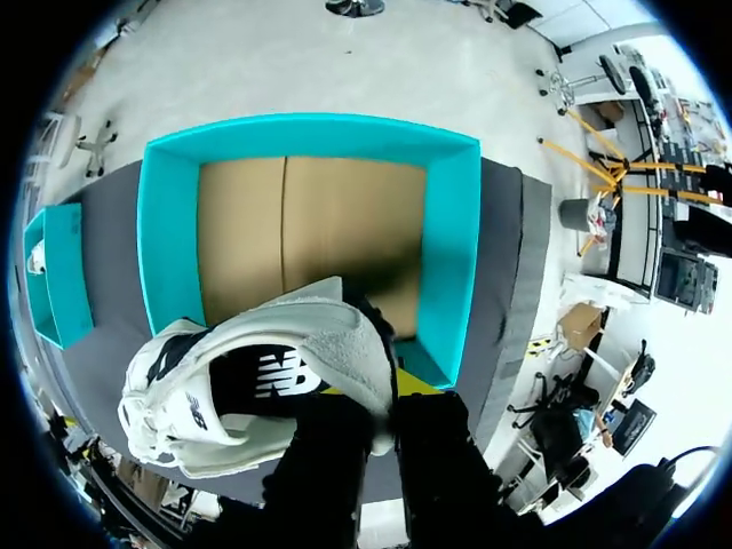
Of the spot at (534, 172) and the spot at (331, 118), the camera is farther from the spot at (534, 172).
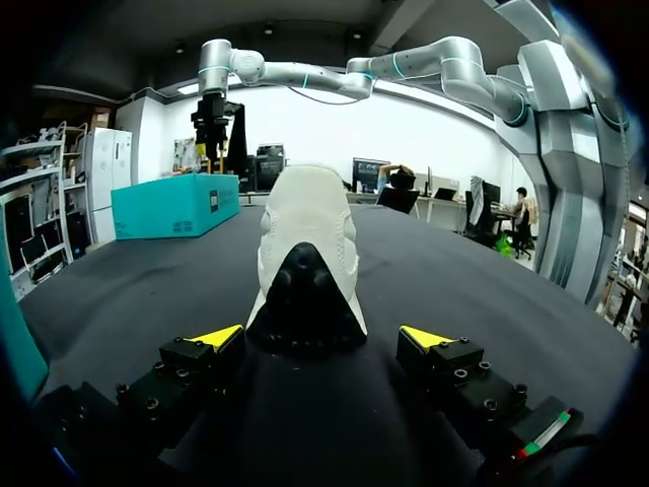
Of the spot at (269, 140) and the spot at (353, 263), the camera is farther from the spot at (269, 140).
